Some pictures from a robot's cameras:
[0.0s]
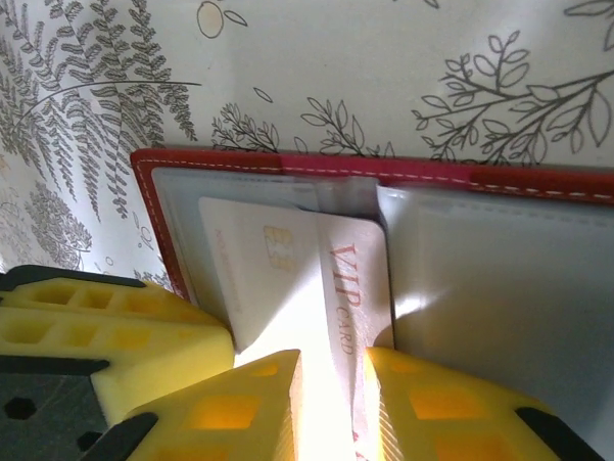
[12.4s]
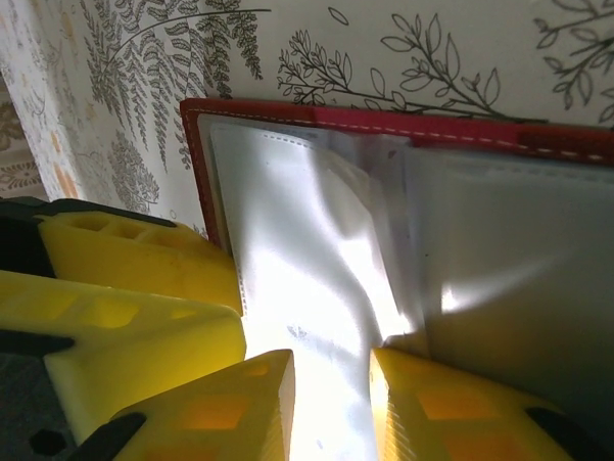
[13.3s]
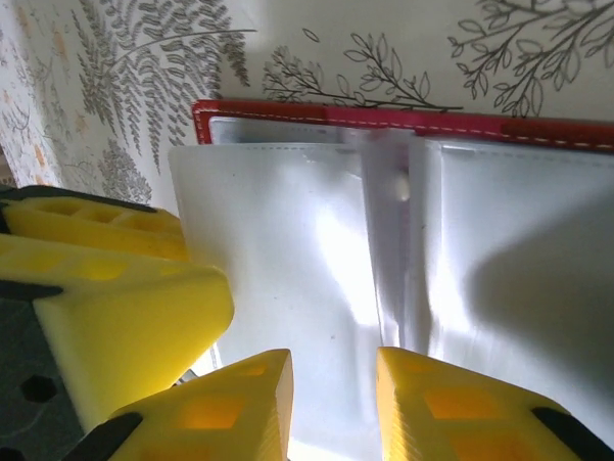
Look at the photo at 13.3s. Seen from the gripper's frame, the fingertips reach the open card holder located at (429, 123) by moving two centimetres to the right, five centimetres up and one centimetre forward.
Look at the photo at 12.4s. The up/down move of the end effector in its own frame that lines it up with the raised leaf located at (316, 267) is two centimetres up.
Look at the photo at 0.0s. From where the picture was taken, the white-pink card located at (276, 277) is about ten centimetres away.
